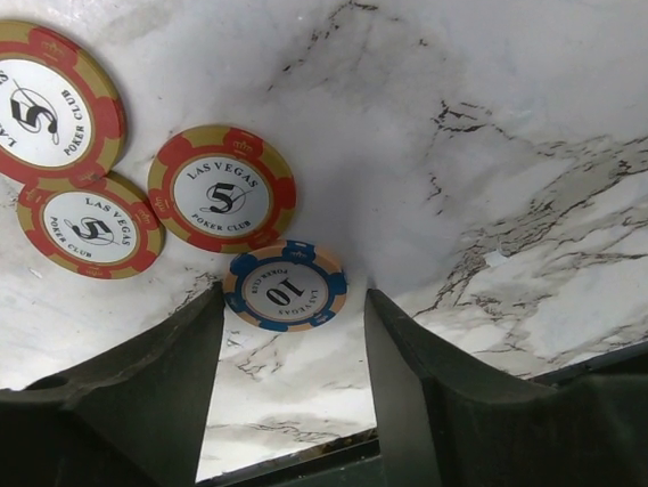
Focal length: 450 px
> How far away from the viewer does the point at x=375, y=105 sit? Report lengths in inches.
The depth is 4.2 in.
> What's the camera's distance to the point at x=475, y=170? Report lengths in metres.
It's roughly 0.120 m from the lens.
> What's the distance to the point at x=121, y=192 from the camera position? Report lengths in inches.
Close to 4.7 in.
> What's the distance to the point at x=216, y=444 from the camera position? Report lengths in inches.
It's roughly 8.5 in from the lens.
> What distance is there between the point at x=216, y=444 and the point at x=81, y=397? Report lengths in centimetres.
It's about 17.4 cm.
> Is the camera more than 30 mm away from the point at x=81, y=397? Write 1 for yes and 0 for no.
1
